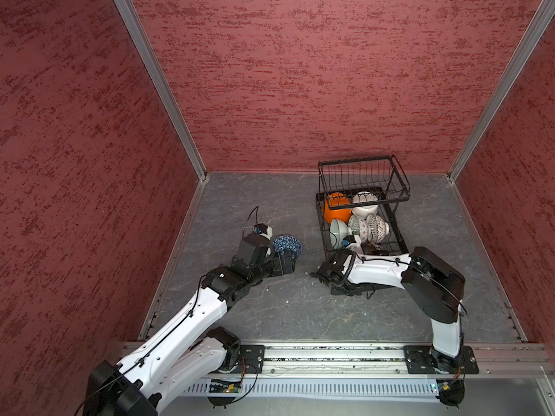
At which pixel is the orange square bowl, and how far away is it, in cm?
(344, 215), 100.3 cm
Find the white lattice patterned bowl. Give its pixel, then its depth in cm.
(377, 227), 92.2 cm
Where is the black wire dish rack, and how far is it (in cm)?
(344, 185), 92.7 cm
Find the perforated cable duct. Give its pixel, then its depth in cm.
(424, 387), 71.8 cm
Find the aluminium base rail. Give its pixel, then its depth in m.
(280, 359), 0.764 m
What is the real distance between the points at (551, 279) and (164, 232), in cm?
126.5
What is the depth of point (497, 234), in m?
0.985
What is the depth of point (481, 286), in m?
0.908
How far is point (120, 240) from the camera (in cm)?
75.2
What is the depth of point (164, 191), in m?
0.974
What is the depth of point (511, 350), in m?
0.786
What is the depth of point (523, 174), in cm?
86.1
